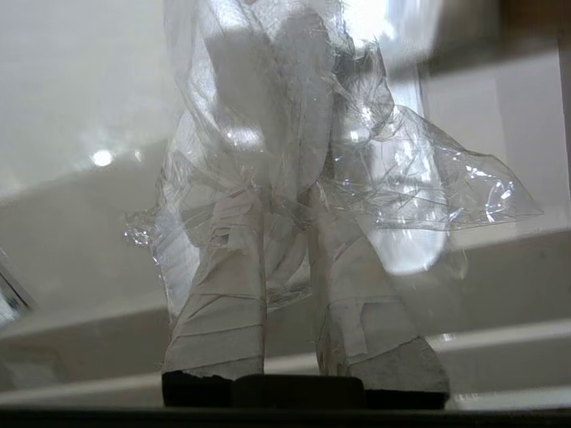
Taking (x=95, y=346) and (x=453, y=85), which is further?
(x=95, y=346)

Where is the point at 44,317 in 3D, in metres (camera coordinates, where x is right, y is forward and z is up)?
(-0.408, 0.608, -0.176)

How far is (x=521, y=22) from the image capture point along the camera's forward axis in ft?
1.165

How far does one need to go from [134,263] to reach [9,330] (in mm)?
324

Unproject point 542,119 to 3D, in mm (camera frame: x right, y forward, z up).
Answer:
(246, 390, 91)

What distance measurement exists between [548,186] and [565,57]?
4.93 inches

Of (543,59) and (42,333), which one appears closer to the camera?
(543,59)

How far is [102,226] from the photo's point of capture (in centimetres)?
51.2

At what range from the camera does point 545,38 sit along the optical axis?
359mm

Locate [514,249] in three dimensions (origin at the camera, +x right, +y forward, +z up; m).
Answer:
(0.244, 0.432, -0.039)

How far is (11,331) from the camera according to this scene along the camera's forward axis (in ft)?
2.084

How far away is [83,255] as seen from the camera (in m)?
0.538

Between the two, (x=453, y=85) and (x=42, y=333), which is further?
(x=42, y=333)

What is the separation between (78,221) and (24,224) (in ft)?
0.310

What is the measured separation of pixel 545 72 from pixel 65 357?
2.244ft

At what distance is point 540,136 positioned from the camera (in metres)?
0.397

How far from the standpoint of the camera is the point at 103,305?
22.66 inches

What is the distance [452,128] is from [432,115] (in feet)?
0.089

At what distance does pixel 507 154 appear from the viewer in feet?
1.336

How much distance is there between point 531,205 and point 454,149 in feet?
0.369

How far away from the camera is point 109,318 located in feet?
1.920
